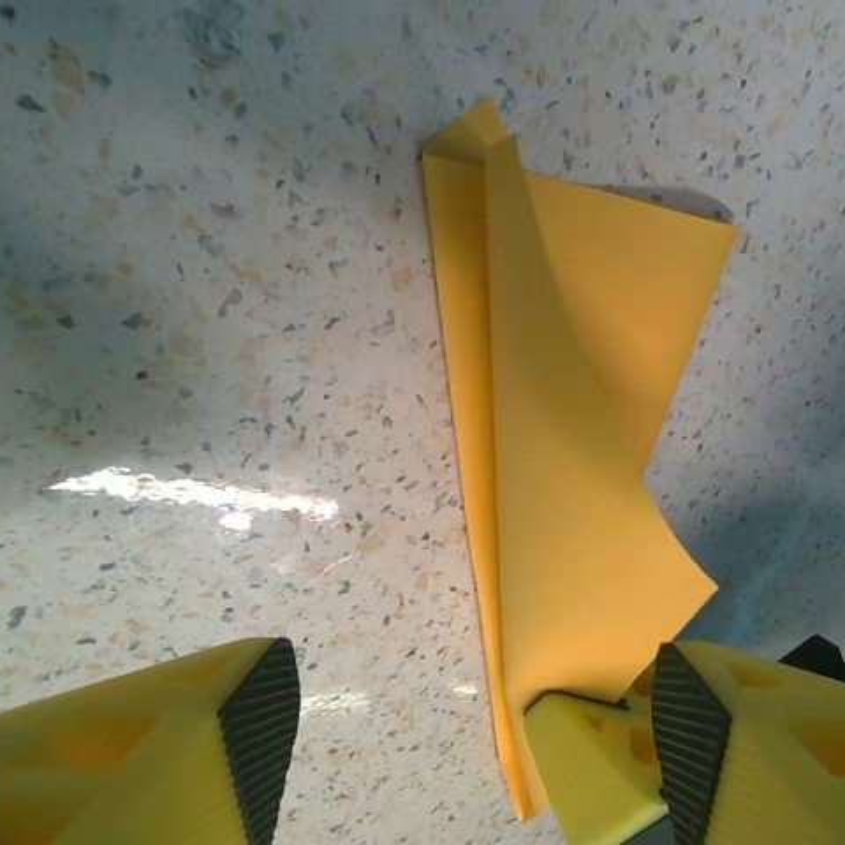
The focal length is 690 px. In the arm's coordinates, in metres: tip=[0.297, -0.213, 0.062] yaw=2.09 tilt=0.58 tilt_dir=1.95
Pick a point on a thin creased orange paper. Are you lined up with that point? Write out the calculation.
Thin creased orange paper: pixel (576, 289)
Going straight down, the gripper lands at: (327, 482)
Gap right in the picture ≈ 0.056 m
Gap up in the picture ≈ 0.028 m
Picture right, in the arm's axes = (cos(yaw), sin(yaw)) = (cos(2.09), sin(2.09)) = (-0.496, 0.868)
Picture up, in the arm's axes = (-sin(yaw), cos(yaw)) = (-0.868, -0.496)
Move = gap right × picture right + gap up × picture up = 0.056 × (-0.496, 0.868) + 0.028 × (-0.868, -0.496) = (-0.052, 0.035) m
New position = tip + move = (0.297, -0.213) + (-0.052, 0.035) = (0.245, -0.178) m
Length of the move = √((-0.052)² + 0.035²) = 0.063 m
Lined up (within 0.02 m)? 0.063 ≥ 0.02, so no
